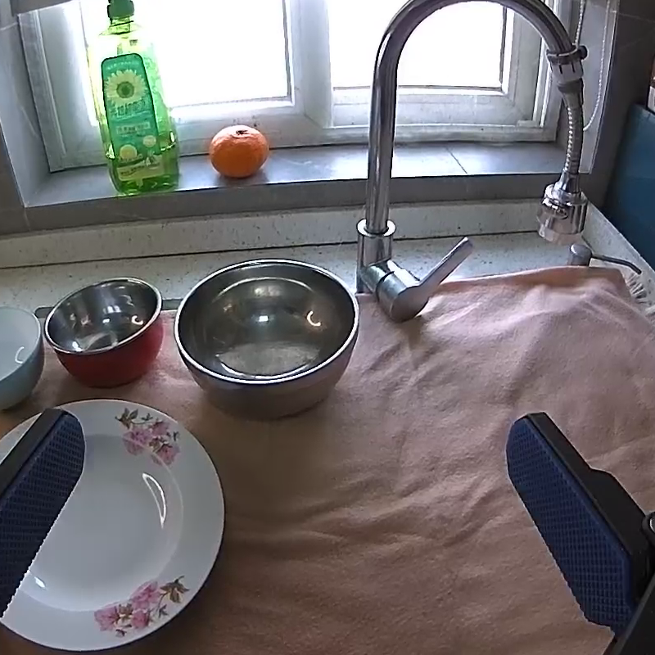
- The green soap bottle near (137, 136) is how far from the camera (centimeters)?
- About 56.7 cm
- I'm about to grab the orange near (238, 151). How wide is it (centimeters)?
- About 7.5 cm
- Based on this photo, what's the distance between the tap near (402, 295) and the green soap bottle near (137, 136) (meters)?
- About 0.354 m
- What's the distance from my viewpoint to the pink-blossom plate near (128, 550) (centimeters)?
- About 29.3 cm
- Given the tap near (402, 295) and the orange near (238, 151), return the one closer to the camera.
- The tap
